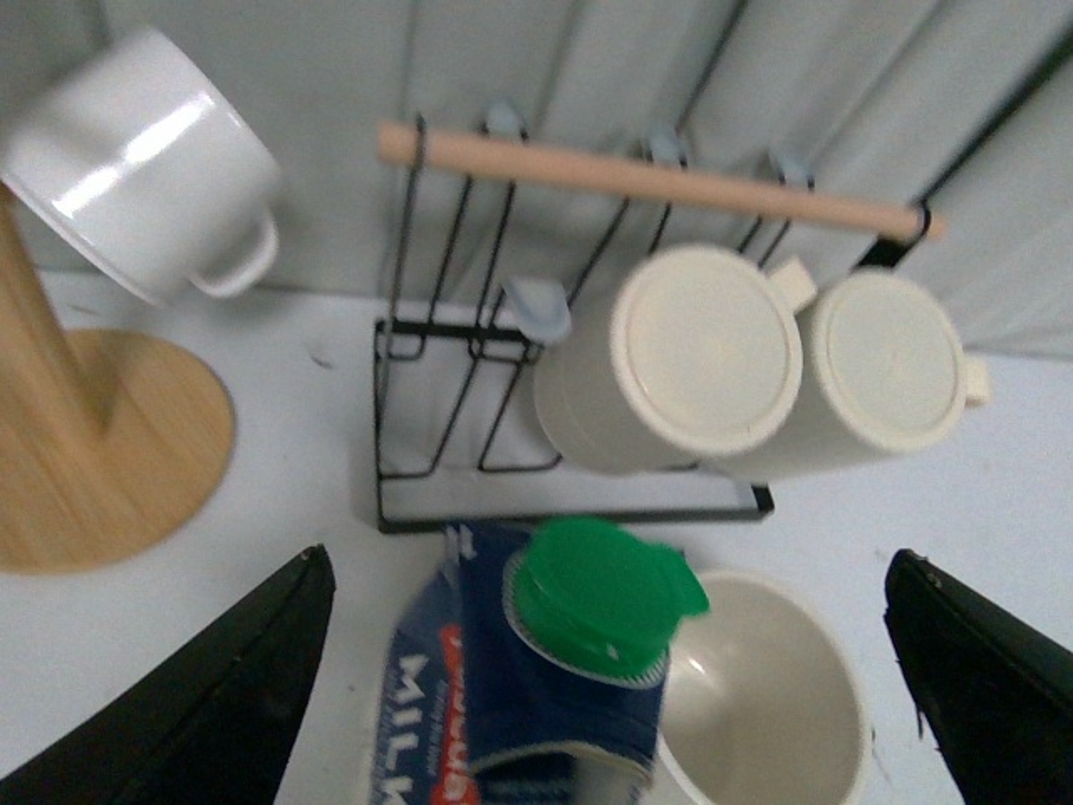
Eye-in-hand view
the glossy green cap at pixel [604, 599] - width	0.030 m.
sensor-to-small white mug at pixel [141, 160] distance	0.208 m.
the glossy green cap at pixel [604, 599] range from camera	0.115 m.
